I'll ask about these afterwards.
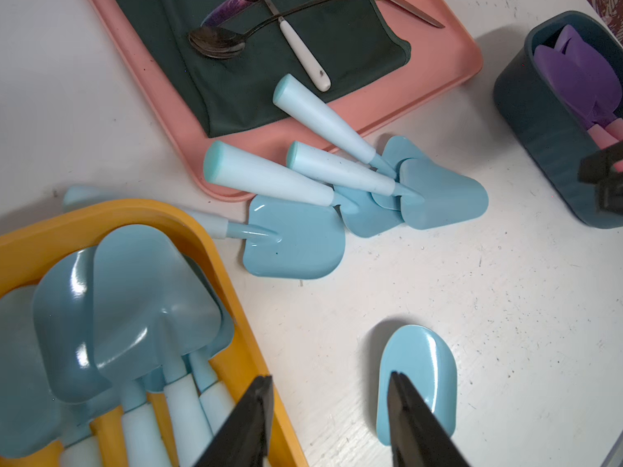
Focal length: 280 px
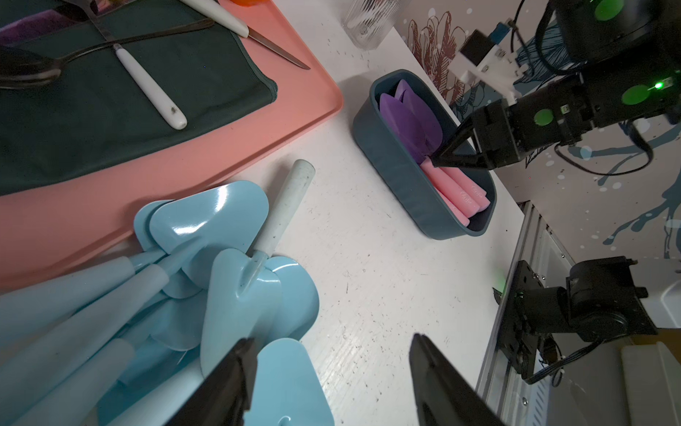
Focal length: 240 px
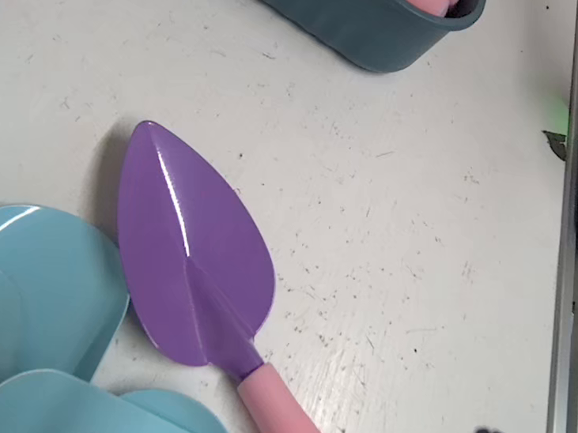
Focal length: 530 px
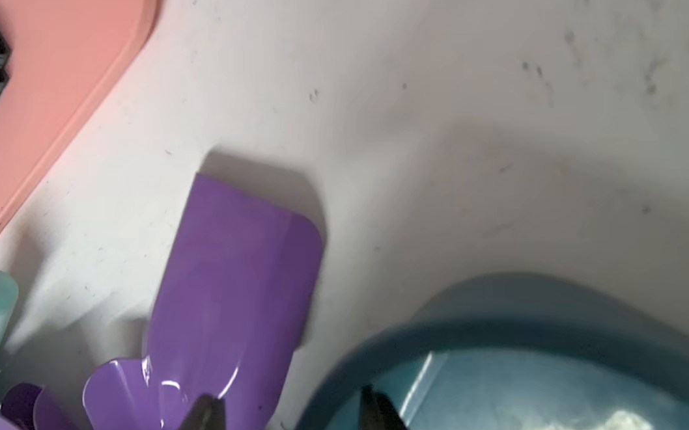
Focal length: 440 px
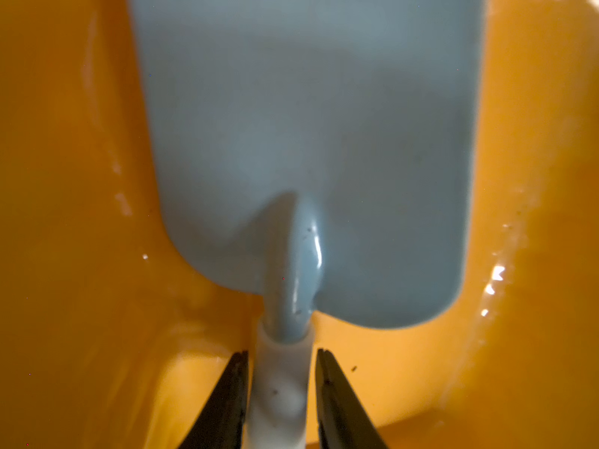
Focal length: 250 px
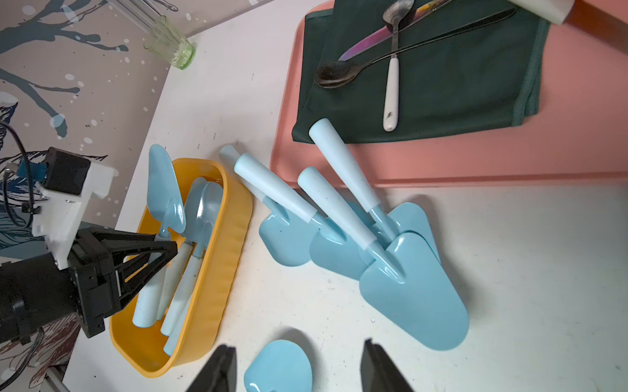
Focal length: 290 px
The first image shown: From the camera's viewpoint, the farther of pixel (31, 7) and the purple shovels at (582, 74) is the purple shovels at (582, 74).
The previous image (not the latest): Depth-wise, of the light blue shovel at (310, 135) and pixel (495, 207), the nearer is the light blue shovel at (310, 135).
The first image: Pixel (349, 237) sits 26.1 centimeters from the camera.
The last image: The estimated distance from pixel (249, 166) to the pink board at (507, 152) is 24.2 centimeters.
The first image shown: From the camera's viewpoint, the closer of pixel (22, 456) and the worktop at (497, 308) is pixel (22, 456).
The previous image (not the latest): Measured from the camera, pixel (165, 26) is 5.0 centimeters away.
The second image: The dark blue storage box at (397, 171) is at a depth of 33.4 centimeters.
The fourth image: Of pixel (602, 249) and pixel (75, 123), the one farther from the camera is pixel (75, 123).
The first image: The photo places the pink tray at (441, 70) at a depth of 33.4 centimeters.
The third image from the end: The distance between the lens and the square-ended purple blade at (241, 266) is 14.8 centimeters.
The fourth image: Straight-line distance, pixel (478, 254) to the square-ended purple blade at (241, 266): 7.5 centimeters.
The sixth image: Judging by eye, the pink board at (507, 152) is 26.2 centimeters from the camera.
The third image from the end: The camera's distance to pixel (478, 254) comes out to 14.0 centimeters.
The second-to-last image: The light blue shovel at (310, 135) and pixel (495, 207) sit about 7.8 centimeters from each other.
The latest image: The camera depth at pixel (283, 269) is 34.3 centimeters.
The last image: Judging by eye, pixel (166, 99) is 61.7 centimeters from the camera.
